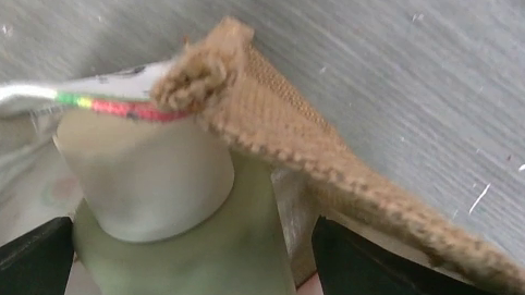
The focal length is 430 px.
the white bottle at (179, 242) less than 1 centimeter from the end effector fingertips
no

